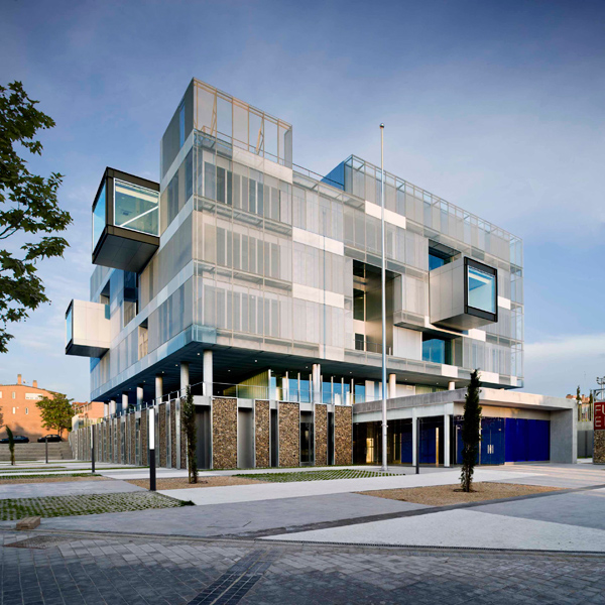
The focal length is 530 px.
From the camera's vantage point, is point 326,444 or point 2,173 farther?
point 326,444

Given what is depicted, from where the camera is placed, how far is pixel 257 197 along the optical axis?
121ft

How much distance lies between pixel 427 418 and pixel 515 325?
2670 cm

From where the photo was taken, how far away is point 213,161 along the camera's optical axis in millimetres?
34844

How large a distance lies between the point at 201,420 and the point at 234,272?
9.64 metres

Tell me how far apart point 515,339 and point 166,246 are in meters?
38.2

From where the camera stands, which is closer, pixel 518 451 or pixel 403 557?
pixel 403 557

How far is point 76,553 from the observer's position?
8547 mm

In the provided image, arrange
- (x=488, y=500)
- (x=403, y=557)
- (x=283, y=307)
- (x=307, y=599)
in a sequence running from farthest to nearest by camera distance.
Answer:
(x=283, y=307), (x=488, y=500), (x=403, y=557), (x=307, y=599)

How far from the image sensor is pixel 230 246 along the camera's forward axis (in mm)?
34875

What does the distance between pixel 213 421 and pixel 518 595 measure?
2731 cm

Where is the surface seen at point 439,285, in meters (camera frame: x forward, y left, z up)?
(47.56, -12.21, 1.49)

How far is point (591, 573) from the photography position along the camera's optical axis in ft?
24.5

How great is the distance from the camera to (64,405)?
7956cm

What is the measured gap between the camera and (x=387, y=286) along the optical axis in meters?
47.0

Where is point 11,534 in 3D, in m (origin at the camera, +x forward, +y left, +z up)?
(10.05, 5.50, -4.39)

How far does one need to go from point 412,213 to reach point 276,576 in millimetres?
43690

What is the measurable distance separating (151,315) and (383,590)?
3695 cm

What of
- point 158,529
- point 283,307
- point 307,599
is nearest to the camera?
point 307,599

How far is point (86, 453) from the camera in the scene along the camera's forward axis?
59.8 metres

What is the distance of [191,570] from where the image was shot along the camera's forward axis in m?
7.56

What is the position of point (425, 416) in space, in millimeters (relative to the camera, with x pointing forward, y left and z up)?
(35031, -8065, -7534)

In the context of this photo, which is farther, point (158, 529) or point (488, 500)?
point (488, 500)
